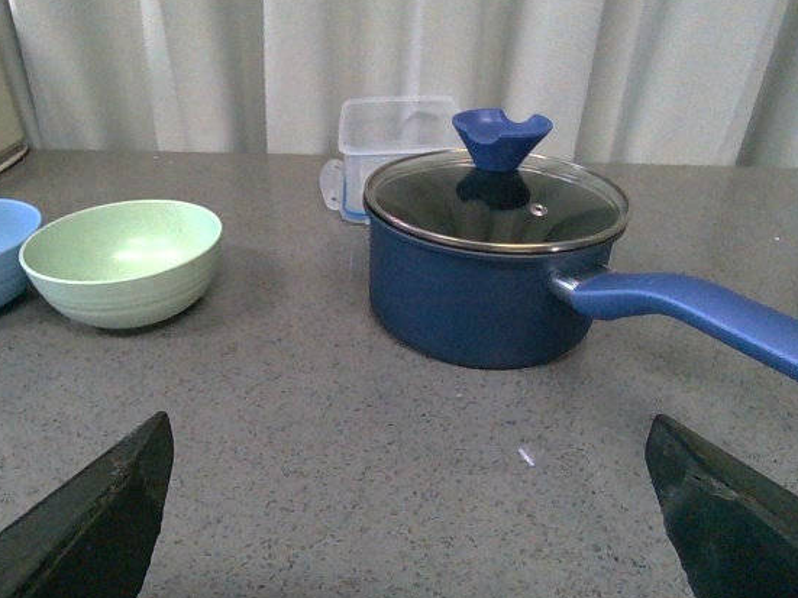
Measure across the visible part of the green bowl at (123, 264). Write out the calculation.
Physical size ≈ 12.6 cm
Edges: (21, 264), (217, 264)
Size in the image = 217 - 21 = 196 px
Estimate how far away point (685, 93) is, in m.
0.68
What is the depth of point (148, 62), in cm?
71.2
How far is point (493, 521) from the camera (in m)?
0.27
